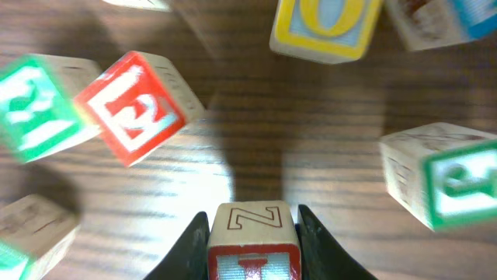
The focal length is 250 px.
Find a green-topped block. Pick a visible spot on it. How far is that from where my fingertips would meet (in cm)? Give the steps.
Where the fingertips would meet: at (245, 231), depth ≈ 9.5 cm
Green-topped block: at (45, 125), depth ≈ 9.0 cm
Ahead = object depth − fingertip depth = 9.0 − 9.5 = -0.5 cm
Right of the fingertips ≈ -7.2 cm
Down from the fingertips ≈ -4.0 cm
Distance = √(ahead² + right² + down²) = √((-0.5)² + (-7.2)² + (-4.0)²) = 8.3 cm
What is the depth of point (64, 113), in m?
0.088
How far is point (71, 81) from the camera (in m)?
0.092
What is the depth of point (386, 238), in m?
0.130
